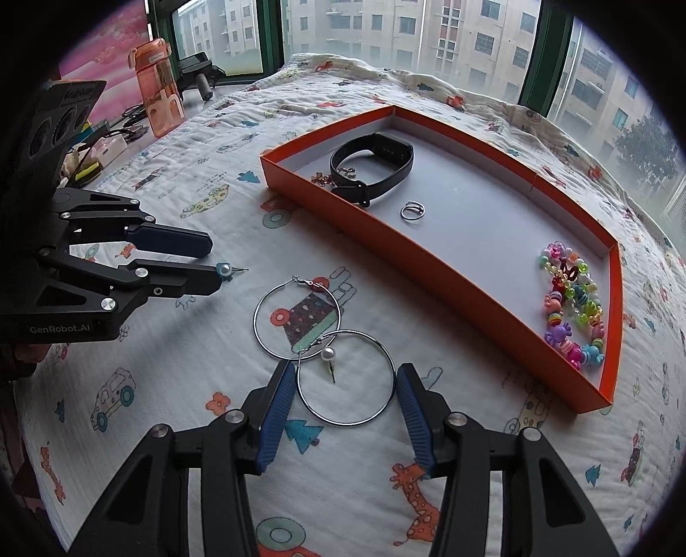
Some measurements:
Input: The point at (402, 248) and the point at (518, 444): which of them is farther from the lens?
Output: Of the two, the point at (402, 248) and the point at (518, 444), the farther is the point at (402, 248).
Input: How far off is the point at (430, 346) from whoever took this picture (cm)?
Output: By my estimate, the point at (430, 346) is 13.5 cm from the camera.
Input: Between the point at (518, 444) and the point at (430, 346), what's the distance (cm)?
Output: Between the point at (518, 444) and the point at (430, 346), the distance is 7.7 cm.
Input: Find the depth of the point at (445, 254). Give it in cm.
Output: The depth of the point at (445, 254) is 16.7 cm.
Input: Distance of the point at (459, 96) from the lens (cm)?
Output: Measured from the camera, the point at (459, 96) is 32.8 cm away.
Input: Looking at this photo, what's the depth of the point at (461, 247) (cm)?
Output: The range from the camera to the point at (461, 247) is 17.1 cm.
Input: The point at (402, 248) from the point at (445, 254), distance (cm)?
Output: The direct distance between the point at (402, 248) and the point at (445, 254) works out to 4.4 cm.
